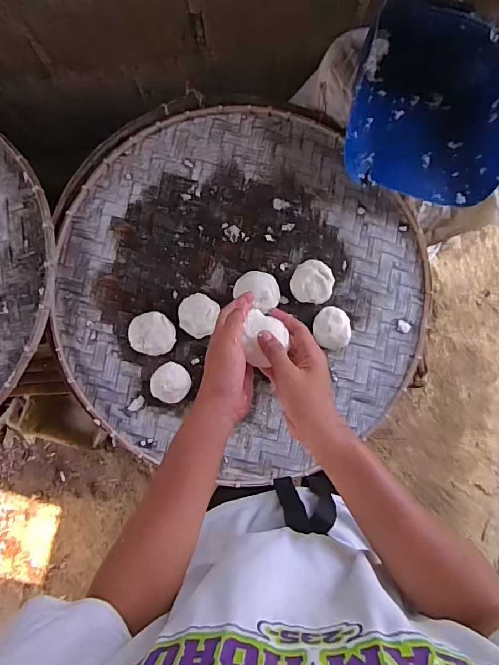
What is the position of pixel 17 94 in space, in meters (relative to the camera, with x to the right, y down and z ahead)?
(-0.523, -0.535, 0.941)

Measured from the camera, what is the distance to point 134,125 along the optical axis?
0.834 metres

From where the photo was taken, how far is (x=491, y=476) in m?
1.376

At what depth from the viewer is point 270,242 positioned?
797 mm

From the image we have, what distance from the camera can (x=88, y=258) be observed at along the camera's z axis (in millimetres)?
808

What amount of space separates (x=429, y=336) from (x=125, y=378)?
100.2 centimetres

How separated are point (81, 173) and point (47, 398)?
0.780 meters

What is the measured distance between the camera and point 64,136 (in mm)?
1059

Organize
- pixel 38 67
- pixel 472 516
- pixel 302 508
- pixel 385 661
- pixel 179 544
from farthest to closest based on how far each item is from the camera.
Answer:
pixel 472 516 → pixel 38 67 → pixel 302 508 → pixel 179 544 → pixel 385 661

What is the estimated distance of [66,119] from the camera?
1.021 metres

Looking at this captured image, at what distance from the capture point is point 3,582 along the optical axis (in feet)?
4.280

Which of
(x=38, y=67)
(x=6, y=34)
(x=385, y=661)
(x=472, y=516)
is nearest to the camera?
(x=385, y=661)

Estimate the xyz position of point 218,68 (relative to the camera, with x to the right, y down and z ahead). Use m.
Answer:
(-0.068, -0.584, 0.926)

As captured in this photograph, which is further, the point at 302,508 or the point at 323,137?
the point at 323,137

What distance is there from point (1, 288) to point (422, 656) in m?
0.837

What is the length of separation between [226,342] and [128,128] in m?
0.607

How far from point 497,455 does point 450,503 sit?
0.250 m

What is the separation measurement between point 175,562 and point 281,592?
0.130m

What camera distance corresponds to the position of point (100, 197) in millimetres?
817

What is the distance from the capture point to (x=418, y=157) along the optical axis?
806mm

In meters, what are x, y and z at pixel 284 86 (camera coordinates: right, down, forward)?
(0.081, -0.578, 0.980)

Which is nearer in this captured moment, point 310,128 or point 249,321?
point 249,321

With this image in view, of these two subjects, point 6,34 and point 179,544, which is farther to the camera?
point 6,34
